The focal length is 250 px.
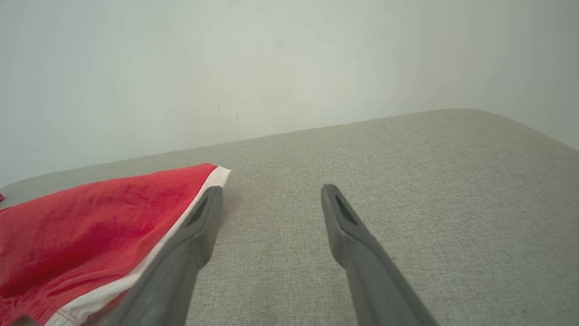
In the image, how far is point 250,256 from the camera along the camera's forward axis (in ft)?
0.690

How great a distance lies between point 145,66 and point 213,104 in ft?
0.547

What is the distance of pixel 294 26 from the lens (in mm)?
528

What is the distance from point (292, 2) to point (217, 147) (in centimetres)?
32.6

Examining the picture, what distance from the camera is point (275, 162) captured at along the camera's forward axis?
0.348 metres

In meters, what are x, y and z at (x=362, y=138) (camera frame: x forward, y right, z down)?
(0.382, 0.112, -0.037)

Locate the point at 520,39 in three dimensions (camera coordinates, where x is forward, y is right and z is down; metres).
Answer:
(0.529, 0.488, -0.261)

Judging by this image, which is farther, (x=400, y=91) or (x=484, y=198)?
(x=400, y=91)

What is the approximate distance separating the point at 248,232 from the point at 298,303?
8.6 cm

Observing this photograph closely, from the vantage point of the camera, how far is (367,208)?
0.789ft

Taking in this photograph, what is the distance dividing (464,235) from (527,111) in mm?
608

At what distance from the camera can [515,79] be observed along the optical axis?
563mm

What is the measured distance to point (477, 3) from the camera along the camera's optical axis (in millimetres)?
506

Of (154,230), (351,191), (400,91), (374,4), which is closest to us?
(154,230)

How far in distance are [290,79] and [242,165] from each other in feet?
0.974

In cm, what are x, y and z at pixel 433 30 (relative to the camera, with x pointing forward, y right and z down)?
(52.9, 29.7, -27.2)

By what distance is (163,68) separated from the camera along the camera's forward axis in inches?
21.97

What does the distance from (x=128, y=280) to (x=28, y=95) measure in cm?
69.8

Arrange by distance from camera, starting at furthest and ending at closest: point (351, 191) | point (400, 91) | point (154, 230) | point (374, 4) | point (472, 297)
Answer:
point (400, 91)
point (374, 4)
point (351, 191)
point (154, 230)
point (472, 297)

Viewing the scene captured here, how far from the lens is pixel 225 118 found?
609 millimetres

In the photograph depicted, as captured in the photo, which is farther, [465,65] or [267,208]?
[465,65]

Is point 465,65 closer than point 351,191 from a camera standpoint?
No

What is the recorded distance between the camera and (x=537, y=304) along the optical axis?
0.144 metres
